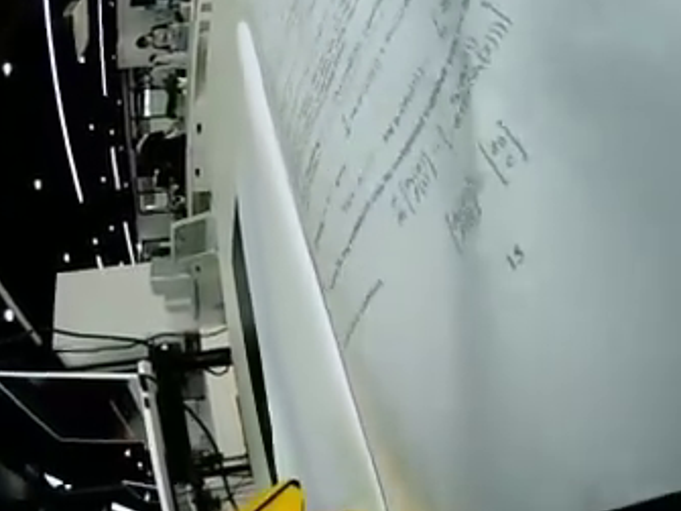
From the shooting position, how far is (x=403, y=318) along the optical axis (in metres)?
0.09

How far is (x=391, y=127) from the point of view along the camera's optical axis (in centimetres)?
8.5

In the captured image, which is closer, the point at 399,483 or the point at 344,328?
the point at 399,483

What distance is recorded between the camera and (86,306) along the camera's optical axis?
13.185ft

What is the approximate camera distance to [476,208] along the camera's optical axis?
0.203 feet

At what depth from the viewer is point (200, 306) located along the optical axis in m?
4.01

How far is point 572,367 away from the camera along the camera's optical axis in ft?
0.15

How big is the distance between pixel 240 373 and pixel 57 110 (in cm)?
524.5

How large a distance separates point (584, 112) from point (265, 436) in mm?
377

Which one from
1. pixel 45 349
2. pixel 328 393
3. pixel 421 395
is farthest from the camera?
pixel 45 349

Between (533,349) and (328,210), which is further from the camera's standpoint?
(328,210)

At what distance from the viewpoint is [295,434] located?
0.20m

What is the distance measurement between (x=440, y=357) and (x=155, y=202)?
216.52 inches

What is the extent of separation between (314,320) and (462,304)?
8.7cm

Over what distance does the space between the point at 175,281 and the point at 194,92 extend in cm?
184.6

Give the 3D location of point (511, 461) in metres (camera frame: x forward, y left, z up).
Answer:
(0.056, -0.026, -0.030)

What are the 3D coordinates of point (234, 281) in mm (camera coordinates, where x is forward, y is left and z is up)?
(475, 119, -28)

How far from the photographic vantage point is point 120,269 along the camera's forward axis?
4.33 m

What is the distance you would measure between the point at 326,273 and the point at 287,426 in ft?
0.43

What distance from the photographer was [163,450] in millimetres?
476

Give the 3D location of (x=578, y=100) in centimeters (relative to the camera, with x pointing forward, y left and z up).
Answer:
(4.1, -2.6, 1.8)

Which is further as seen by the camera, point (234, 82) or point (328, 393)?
point (234, 82)

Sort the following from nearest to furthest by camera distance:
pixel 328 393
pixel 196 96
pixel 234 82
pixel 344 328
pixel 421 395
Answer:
pixel 421 395 < pixel 344 328 < pixel 328 393 < pixel 234 82 < pixel 196 96
